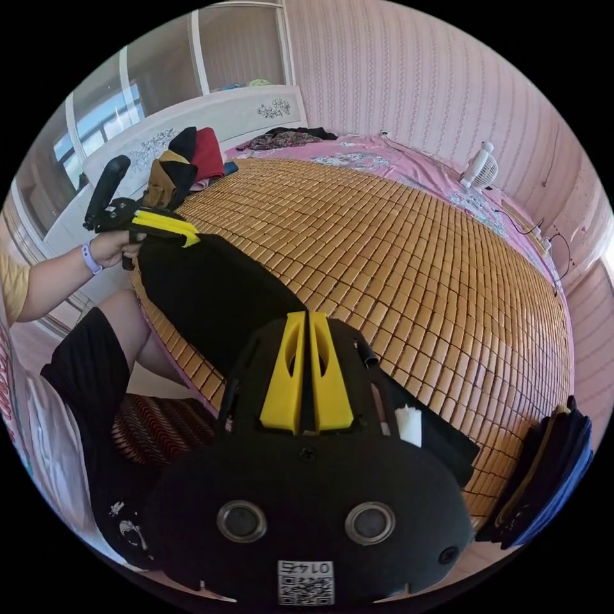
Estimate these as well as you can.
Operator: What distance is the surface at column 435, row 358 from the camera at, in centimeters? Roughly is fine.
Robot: It's 21 centimeters away.
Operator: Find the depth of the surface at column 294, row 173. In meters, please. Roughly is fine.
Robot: It's roughly 0.54 meters from the lens.
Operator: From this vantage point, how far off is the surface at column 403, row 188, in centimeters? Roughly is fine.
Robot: Roughly 45 centimeters.
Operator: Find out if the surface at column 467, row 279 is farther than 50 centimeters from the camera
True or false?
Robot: False
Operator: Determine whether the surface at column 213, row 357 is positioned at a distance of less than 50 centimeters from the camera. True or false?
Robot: True
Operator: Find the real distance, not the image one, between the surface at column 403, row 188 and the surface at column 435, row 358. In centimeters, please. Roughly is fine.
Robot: My estimate is 55 centimeters.
